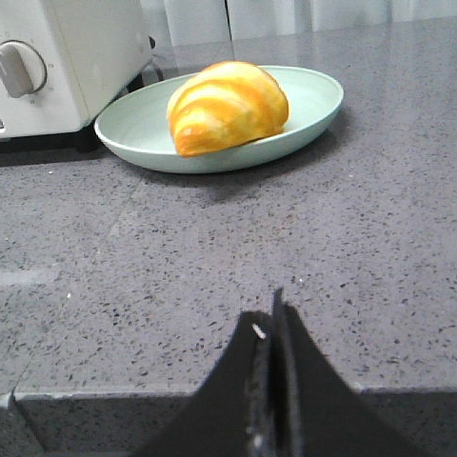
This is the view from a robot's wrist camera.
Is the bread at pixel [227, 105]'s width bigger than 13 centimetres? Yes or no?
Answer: no
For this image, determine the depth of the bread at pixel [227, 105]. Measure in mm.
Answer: about 282 millimetres
